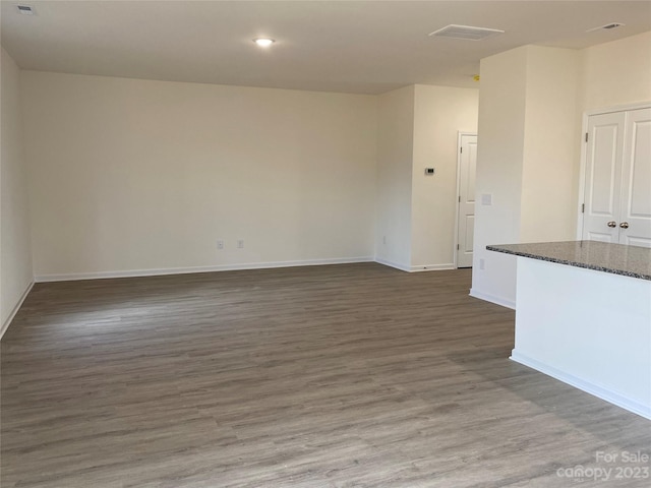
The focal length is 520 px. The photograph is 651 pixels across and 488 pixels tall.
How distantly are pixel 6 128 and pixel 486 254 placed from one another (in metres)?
5.28

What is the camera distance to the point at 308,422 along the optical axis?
2928 millimetres

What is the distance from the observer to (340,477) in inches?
93.8

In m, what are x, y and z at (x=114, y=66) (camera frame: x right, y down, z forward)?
(-2.51, -2.11, 6.18)

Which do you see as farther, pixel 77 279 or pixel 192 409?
pixel 77 279

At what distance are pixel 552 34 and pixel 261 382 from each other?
13.2 feet

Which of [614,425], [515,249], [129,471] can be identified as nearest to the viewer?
[129,471]

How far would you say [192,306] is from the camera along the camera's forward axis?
5582mm

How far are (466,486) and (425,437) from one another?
462 mm

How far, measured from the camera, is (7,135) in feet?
17.4

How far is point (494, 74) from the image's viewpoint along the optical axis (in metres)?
5.62

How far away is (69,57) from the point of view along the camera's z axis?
18.7ft

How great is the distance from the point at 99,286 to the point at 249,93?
3.41 m

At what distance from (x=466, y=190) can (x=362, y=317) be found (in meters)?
3.55

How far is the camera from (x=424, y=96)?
7.32 meters

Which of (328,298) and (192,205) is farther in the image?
(192,205)

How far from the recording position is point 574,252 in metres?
3.55

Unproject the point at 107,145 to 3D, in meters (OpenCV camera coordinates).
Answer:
(-2.92, -1.31, 6.96)

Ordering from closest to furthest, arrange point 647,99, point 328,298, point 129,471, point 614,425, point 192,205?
point 129,471 → point 614,425 → point 647,99 → point 328,298 → point 192,205

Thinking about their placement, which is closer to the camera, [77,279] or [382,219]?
[77,279]

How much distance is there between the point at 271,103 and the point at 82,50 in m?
2.92

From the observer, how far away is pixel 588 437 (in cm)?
275

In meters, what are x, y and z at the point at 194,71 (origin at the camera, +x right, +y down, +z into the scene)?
(-1.62, -2.14, 6.46)
